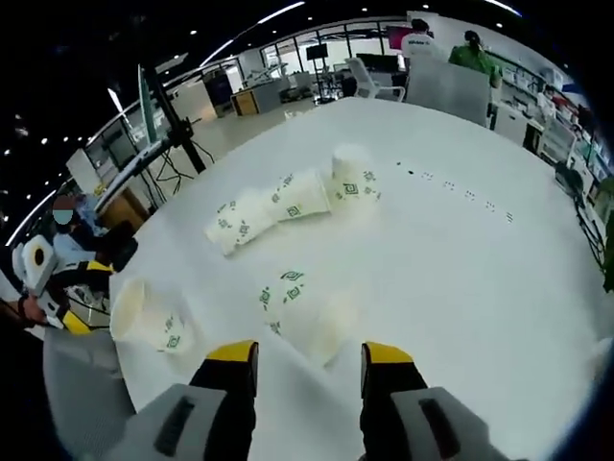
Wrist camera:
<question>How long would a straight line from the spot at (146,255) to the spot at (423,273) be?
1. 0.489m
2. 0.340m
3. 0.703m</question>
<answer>1</answer>
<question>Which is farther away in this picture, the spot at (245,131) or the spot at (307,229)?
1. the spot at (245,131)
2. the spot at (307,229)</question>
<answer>1</answer>
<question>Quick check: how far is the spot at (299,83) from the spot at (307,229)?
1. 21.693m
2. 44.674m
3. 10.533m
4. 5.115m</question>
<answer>4</answer>
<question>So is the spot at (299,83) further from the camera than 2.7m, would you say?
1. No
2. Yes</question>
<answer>2</answer>
